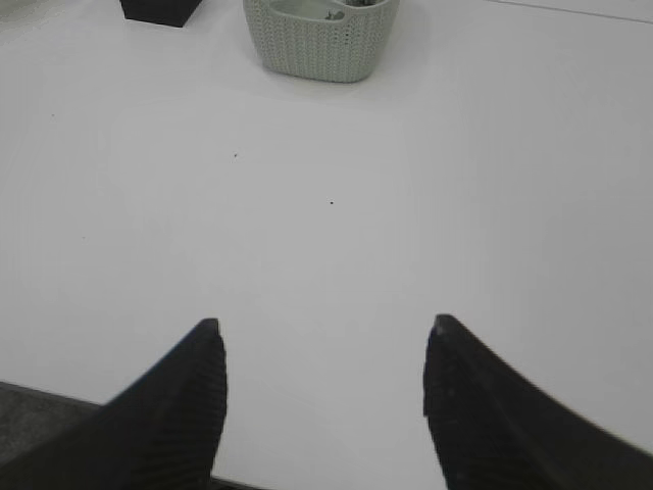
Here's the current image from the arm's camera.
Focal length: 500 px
**How far is the basket seen at 318,46 beyond where the jaws currently end, along the gripper axis? Reply in plain English.**
It's 0.409 meters.

**In the gripper's own coordinates, how far up or down is the basket seen at 318,46 from its approach axis? Reply in plain English.**
0.031 meters up.

